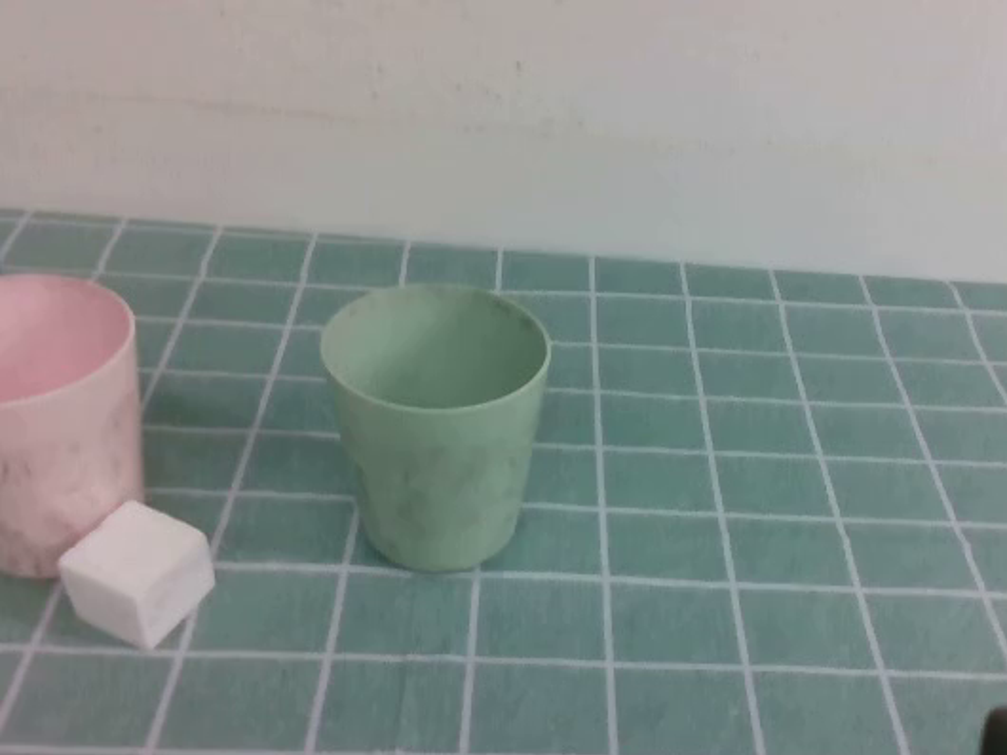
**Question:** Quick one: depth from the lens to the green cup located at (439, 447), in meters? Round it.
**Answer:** 0.38 m

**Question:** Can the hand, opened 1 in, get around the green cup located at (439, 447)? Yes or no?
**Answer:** No

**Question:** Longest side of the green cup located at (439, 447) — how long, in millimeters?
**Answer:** 107 mm

